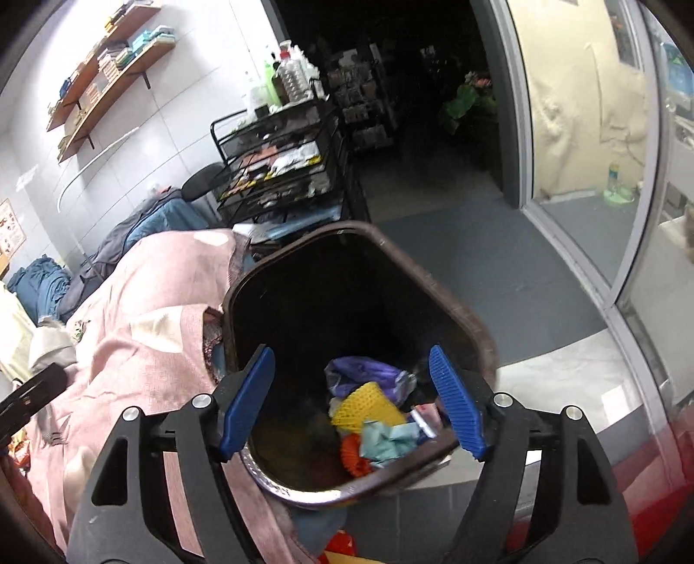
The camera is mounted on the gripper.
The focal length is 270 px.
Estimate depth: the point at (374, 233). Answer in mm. 310 millimeters
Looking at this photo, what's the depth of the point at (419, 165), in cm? 210.3 centimeters
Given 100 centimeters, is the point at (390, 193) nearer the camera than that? no
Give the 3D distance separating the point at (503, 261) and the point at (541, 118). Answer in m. 0.798 meters
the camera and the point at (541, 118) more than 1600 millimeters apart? no
